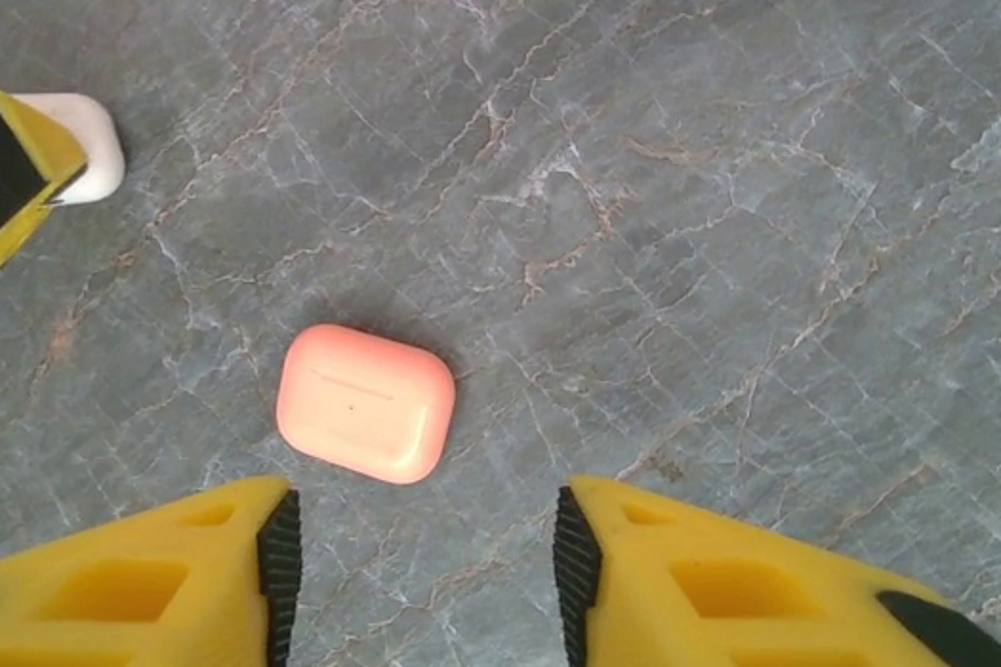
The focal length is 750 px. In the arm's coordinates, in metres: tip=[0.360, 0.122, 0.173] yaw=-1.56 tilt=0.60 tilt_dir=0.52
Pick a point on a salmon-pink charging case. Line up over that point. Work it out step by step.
Salmon-pink charging case: at (365, 399)
Going straight down, the gripper lands at: (583, 367)
Error right in the image ≈ -0.067 m
Error up in the image ≈ -0.010 m
Image right, in the arm's axes = (cos(yaw), sin(yaw)) = (cos(-1.56), sin(-1.56)) = (0.011, -1.000)
Image up, in the arm's axes = (-sin(yaw), cos(yaw)) = (1.000, 0.011)
Move = error right × image right + error up × image up = -0.067 × (0.011, -1.000) + (-0.010) × (1.000, 0.011) = (-0.011, 0.067) m
Goal = tip + move = (0.360, 0.122) + (-0.011, 0.067) = (0.349, 0.189) m
Length of the move = √((-0.011)² + 0.067²) = 0.068 m
Lined up before the move (within 0.02 m)? 0.068 ≥ 0.02, so no
